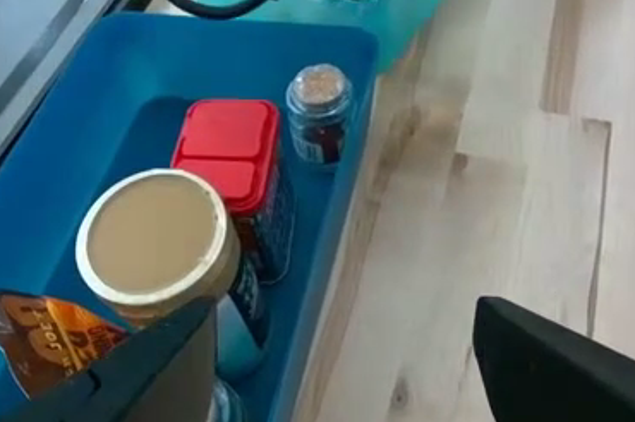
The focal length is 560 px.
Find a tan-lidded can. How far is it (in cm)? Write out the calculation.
Pixel: (151, 234)
Edge pixels: (79, 273), (229, 214)
Span in pixels = √((229 - 79)² + (273 - 214)²) = 161 px
True span ≈ 5.9 cm
Distance from the camera = focal length · true span / span in pixels = 560 · 5.9 / 161 = 20.5 cm
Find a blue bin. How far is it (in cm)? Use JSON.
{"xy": [69, 167], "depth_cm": 34.8}
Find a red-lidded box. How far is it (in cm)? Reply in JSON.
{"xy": [225, 148], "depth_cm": 26.2}
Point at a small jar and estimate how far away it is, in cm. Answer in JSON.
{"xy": [320, 93], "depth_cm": 30.5}
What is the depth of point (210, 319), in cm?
9.7
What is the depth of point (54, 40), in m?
1.98
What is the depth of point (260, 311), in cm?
26.1
